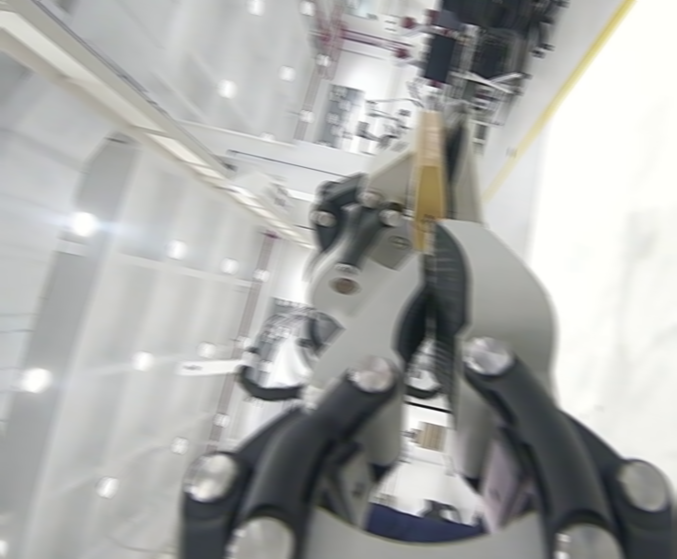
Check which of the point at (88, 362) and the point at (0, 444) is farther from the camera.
The point at (88, 362)

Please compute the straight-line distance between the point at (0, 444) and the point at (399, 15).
20.9ft

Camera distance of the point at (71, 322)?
13.9ft

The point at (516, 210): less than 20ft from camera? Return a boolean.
True

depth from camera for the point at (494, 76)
14.8ft

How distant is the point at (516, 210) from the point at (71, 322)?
13.0ft

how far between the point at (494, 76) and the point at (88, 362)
16.3ft

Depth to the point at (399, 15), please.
19.2ft

